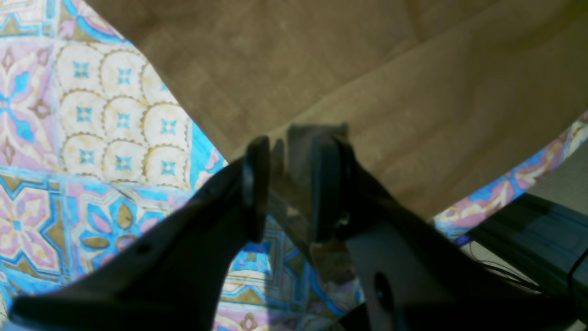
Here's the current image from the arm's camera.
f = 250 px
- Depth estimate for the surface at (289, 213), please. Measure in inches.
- 7.0 in.
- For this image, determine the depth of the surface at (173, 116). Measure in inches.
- 6.7 in.
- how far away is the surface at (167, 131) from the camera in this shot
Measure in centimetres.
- 17.2 cm.
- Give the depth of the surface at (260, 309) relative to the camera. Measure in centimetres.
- 20.2 cm.
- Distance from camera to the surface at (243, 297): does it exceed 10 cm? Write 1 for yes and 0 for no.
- 1
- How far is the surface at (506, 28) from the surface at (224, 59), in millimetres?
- 186 mm.
